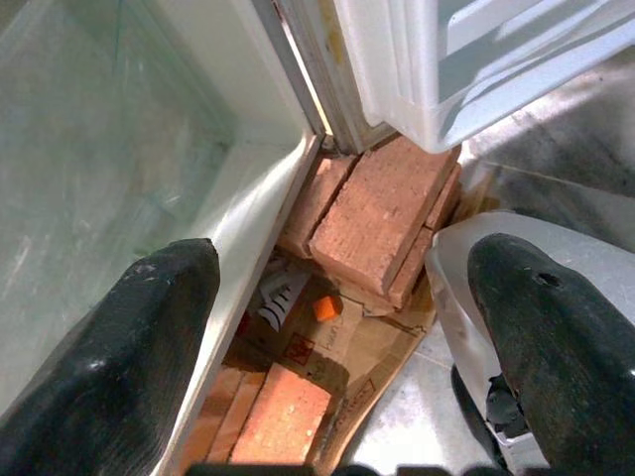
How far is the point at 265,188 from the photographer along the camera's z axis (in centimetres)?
42.2

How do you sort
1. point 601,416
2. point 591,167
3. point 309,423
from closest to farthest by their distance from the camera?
point 601,416 < point 309,423 < point 591,167

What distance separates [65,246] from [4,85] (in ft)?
0.412

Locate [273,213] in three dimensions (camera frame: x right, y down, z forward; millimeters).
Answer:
(-50, -24, 413)

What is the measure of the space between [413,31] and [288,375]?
1.382 feet

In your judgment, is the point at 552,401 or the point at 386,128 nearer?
the point at 552,401

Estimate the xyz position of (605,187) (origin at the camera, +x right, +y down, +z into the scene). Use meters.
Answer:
(0.418, -0.073, 0.587)

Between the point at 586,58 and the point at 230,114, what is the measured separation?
1.091 ft

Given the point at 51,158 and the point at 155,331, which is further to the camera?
the point at 51,158

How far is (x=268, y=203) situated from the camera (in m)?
0.417

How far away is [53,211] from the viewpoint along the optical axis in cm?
30.1

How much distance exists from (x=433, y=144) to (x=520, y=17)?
0.340ft

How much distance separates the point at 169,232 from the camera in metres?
0.413

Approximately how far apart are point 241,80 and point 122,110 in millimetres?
117

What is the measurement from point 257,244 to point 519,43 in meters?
0.277

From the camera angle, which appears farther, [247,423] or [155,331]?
[247,423]

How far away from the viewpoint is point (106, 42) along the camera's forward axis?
29.7 centimetres

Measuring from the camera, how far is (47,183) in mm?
291

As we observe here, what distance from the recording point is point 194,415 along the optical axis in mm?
367

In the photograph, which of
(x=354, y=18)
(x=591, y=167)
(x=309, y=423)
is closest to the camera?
(x=354, y=18)

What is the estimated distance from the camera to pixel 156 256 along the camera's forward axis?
0.081 metres

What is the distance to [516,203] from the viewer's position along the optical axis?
0.611 meters

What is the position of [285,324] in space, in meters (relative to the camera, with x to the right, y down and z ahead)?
(-0.054, 0.130, 0.596)
